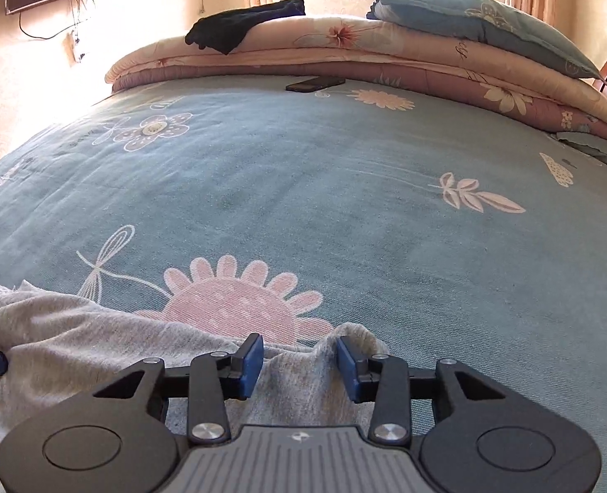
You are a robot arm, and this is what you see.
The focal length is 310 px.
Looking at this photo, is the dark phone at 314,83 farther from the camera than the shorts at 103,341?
Yes
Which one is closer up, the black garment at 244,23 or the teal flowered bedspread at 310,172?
The teal flowered bedspread
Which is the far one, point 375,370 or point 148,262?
Point 148,262
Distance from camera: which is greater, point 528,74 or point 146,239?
Point 528,74
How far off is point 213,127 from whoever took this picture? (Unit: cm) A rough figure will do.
~48 cm
